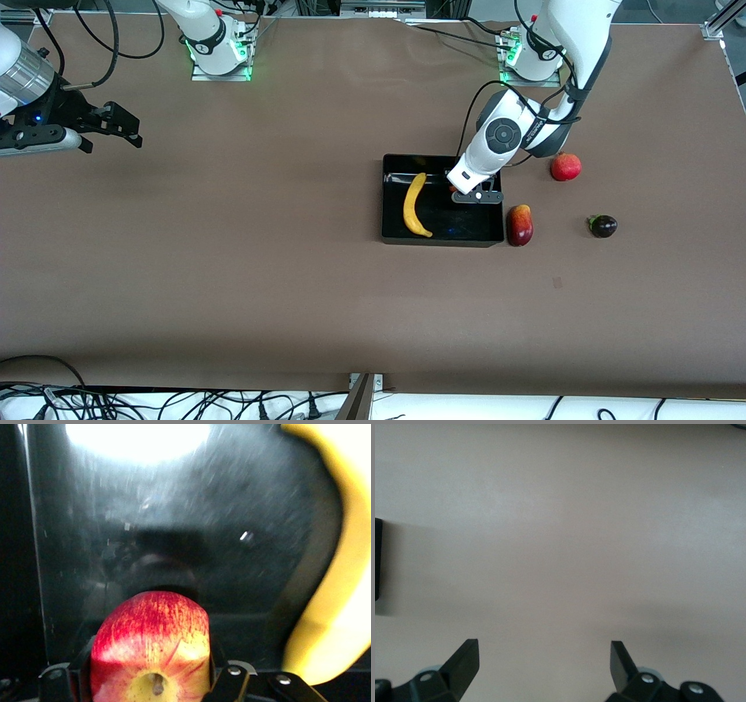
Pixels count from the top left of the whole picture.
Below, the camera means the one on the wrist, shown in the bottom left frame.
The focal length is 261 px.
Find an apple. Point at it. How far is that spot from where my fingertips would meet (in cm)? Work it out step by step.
Where the fingertips would meet: at (154, 646), depth ≈ 16.4 cm
Apple: at (152, 647), depth ≈ 11.8 cm
Ahead = object depth - fingertip depth = 11.8 - 16.4 = -4.6 cm
Right of the fingertips ≈ 0.2 cm
Down from the fingertips ≈ -1.7 cm
Straight-line distance = sqrt(ahead^2 + right^2 + down^2) = sqrt((-4.6)^2 + 0.2^2 + (-1.7)^2) = 4.9 cm
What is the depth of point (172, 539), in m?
0.185
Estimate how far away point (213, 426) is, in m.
0.168
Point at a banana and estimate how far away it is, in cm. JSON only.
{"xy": [340, 553], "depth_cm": 18.2}
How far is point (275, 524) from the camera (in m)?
0.185
